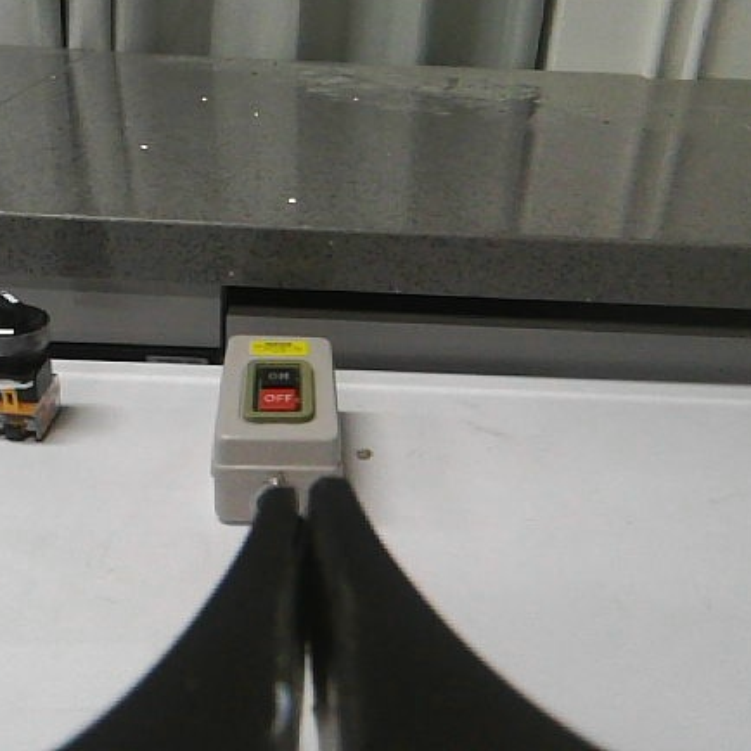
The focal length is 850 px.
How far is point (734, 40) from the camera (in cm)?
105.8
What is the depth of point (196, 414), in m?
0.487
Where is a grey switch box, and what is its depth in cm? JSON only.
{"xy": [279, 414], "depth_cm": 39.0}
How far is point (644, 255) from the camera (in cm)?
49.4
